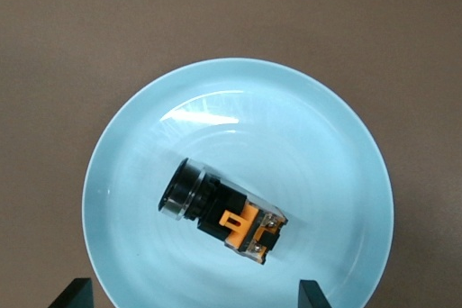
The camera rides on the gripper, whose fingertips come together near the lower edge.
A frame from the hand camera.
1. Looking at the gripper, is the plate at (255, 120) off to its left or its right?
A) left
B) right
B) right
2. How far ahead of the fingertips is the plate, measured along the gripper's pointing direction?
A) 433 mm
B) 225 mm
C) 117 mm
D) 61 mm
D) 61 mm
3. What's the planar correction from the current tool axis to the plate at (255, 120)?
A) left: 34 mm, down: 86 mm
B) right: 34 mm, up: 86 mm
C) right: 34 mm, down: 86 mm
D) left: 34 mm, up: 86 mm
B) right: 34 mm, up: 86 mm
